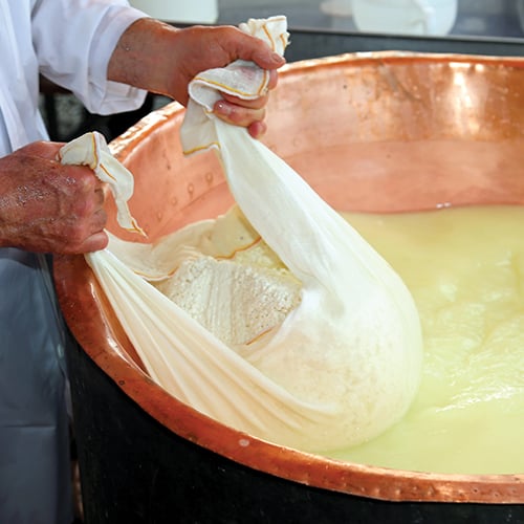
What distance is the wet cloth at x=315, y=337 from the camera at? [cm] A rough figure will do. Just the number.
127
